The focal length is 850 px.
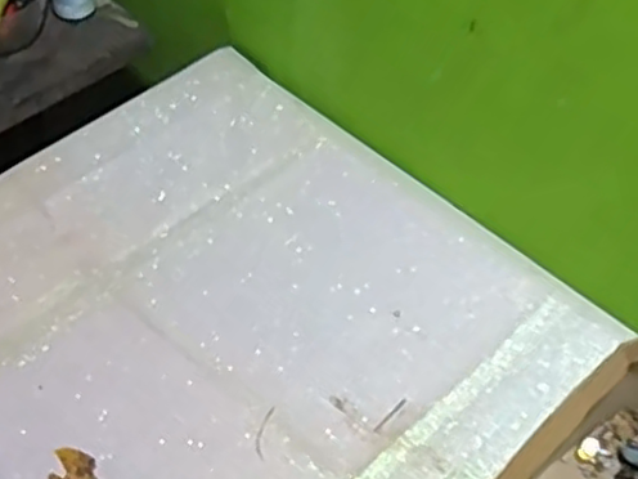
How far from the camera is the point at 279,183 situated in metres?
0.791

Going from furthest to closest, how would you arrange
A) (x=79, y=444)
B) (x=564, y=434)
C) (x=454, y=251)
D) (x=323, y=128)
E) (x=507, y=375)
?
(x=323, y=128) → (x=454, y=251) → (x=507, y=375) → (x=79, y=444) → (x=564, y=434)

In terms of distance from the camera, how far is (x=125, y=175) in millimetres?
764

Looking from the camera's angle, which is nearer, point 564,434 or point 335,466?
point 564,434

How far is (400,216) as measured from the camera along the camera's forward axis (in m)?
0.776

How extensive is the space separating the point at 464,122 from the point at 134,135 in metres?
0.297

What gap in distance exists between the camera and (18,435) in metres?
0.602

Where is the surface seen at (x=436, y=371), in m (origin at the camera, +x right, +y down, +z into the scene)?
(0.089, 0.104, 0.678)

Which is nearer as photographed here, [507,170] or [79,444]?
[79,444]

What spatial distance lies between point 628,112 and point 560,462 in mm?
248

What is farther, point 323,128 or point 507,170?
point 323,128

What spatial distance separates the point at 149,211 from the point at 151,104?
130 mm

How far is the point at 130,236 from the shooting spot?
732 millimetres

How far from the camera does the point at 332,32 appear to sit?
778mm

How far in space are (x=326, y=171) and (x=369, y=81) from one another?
88mm

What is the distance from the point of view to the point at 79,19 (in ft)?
2.984

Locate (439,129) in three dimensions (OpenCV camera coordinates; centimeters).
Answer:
(9.9, -9.2, 76.2)

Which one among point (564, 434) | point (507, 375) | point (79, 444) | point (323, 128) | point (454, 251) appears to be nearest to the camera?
point (564, 434)

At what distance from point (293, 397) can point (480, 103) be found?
0.922 ft

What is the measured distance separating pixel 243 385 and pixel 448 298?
18.9 cm

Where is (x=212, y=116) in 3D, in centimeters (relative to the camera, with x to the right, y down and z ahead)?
(-10.3, -11.6, 81.8)

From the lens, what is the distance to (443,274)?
74.0 cm

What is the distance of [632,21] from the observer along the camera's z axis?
1.944 ft
